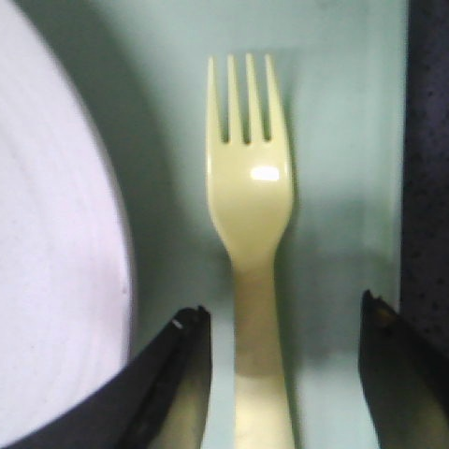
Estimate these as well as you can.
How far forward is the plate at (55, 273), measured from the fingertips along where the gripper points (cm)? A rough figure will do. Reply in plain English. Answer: Ignoring sideways offset, the plate at (55, 273) is ahead of the fingertips along the tool axis by 3 cm.
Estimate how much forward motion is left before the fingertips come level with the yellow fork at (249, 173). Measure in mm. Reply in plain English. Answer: The along-axis distance from the fingertips to the yellow fork at (249, 173) works out to 33 mm.
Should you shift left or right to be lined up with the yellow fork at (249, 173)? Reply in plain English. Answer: Compared with the jaws, the yellow fork at (249, 173) is off to the left.
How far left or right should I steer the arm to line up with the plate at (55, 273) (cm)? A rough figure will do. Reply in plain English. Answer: The left/right displacement of the plate at (55, 273) relative to the tool tip is 7 cm to the left.
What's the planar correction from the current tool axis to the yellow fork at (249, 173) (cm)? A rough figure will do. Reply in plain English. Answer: In the gripper's frame, pointing the fingers straight at the yellow fork at (249, 173) calls for a shift of 1 cm to the left and 3 cm up.
